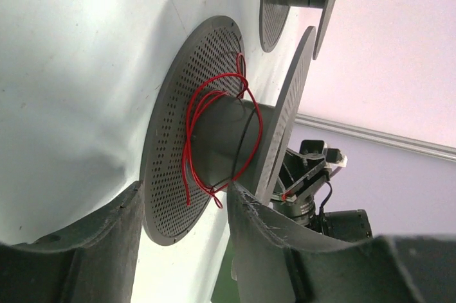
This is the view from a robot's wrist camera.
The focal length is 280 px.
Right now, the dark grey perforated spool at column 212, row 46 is 11 centimeters from the gripper tips.
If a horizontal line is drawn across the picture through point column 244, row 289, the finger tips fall above it.
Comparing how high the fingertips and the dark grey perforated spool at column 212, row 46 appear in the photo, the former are lower.
